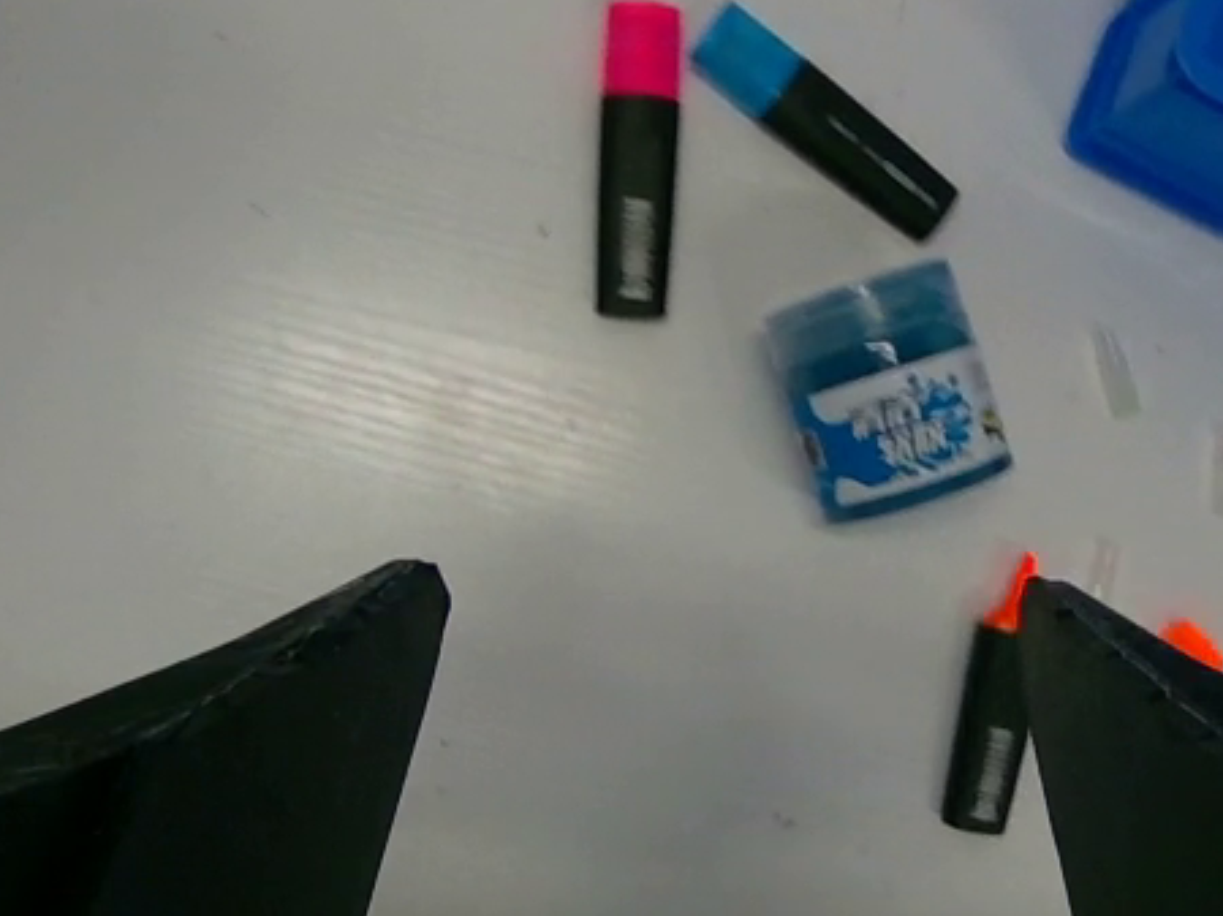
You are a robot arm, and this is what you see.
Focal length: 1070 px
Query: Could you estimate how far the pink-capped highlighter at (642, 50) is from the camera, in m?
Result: 0.35 m
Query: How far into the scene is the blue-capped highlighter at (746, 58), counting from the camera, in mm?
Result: 358 mm
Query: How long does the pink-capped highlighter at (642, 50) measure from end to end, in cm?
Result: 10 cm
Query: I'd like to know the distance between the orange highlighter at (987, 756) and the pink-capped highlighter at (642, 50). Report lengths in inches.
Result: 10 in
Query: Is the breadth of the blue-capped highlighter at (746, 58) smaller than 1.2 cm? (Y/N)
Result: N
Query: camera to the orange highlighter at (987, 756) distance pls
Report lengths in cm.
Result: 37 cm
